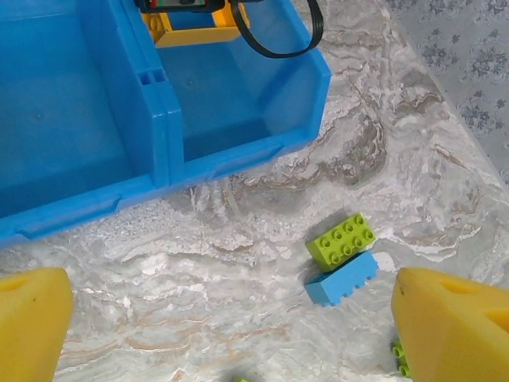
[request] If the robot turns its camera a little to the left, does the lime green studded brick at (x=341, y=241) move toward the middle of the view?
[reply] No.
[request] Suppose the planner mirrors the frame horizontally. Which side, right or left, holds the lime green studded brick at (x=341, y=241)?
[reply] Left.
